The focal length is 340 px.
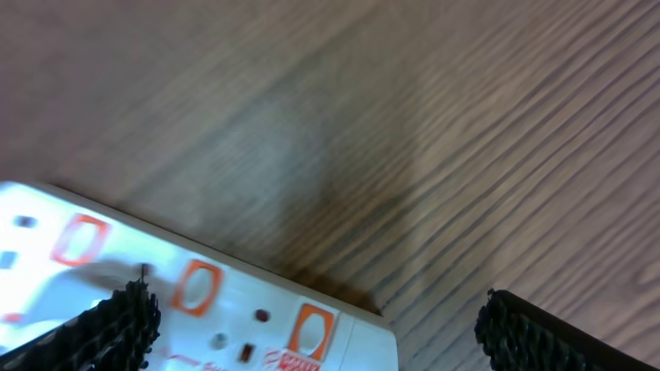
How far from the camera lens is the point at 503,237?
179 millimetres

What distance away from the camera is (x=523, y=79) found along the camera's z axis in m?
0.183

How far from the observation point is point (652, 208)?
0.605ft

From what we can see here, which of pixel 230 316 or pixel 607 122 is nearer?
pixel 230 316

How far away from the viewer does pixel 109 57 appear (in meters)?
0.172

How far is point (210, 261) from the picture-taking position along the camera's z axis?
15.2 cm

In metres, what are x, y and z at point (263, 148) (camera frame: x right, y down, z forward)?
(-0.033, -0.018, 0.174)

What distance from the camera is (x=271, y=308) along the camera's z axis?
14.9 cm

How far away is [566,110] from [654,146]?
0.054 meters

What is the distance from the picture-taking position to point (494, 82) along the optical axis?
0.182 m

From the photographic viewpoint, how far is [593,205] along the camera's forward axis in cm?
18.3

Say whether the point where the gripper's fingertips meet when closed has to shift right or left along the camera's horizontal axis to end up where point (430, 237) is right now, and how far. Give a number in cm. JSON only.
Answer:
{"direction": "right", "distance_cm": 5.5}

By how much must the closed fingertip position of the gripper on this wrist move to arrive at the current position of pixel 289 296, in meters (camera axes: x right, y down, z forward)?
(-0.017, 0.016, 0.057)

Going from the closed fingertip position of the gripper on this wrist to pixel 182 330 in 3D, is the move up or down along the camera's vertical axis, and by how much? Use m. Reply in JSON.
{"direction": "down", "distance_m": 0.028}

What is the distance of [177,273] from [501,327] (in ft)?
0.416

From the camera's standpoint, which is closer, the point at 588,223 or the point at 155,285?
the point at 155,285

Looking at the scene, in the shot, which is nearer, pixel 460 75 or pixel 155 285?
pixel 155 285

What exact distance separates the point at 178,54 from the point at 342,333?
16.1 centimetres

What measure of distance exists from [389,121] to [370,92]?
18 millimetres

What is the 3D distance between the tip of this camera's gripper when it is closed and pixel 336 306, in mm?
67

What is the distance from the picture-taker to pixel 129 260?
14.5cm

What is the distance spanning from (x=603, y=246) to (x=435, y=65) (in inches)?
5.35

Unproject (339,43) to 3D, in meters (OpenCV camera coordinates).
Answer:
(0.007, -0.075, 0.178)

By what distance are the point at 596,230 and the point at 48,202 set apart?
0.900 feet

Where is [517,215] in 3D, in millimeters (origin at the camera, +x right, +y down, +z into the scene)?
(103, 17, 180)
